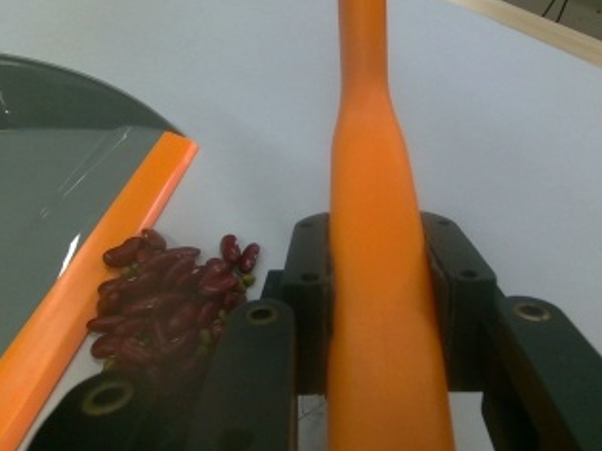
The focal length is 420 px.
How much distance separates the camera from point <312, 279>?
8.1 centimetres
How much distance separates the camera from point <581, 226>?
18.7 centimetres
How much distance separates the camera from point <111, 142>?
20.8 centimetres
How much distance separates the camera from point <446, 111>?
23.8 centimetres
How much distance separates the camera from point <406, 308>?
7.9 centimetres
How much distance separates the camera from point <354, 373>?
7.3 centimetres
